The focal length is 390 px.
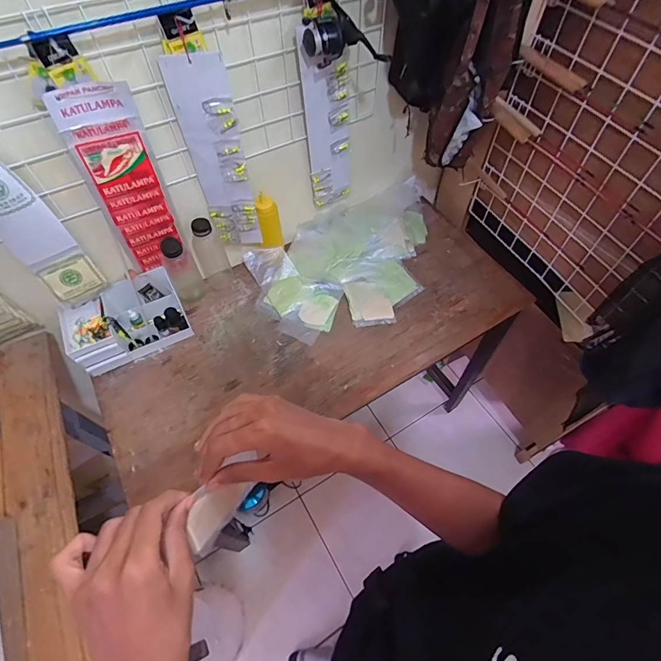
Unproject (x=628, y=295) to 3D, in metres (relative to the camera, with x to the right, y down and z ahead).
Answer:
(0.608, -0.072, 0.784)

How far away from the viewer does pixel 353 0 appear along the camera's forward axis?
27.60 inches

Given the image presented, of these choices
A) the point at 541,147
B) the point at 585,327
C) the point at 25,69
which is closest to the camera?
the point at 25,69

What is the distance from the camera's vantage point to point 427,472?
425 mm

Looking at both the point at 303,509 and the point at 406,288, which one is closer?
the point at 406,288

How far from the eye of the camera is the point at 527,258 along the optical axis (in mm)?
1016

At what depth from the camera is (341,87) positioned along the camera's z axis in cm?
77.3

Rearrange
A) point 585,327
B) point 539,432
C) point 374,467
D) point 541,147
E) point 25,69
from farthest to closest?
point 539,432
point 585,327
point 541,147
point 25,69
point 374,467

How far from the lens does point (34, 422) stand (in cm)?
73.4

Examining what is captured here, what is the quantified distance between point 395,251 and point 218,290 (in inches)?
18.12

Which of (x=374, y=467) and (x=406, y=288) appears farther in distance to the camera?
(x=406, y=288)

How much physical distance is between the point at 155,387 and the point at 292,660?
94.4 centimetres

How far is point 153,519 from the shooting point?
316 millimetres

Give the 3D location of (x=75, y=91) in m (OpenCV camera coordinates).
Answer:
(-0.371, -0.348, 0.580)

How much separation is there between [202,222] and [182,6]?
380 mm

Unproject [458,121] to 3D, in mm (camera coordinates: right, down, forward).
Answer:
(276, -451, 833)

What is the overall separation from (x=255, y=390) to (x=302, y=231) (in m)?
0.443

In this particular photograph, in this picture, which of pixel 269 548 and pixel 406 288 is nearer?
pixel 406 288

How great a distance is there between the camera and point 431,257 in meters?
1.049

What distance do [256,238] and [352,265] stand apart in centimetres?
24.9

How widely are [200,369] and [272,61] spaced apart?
2.052ft

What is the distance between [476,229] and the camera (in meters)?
1.146

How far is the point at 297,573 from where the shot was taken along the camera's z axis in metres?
1.326
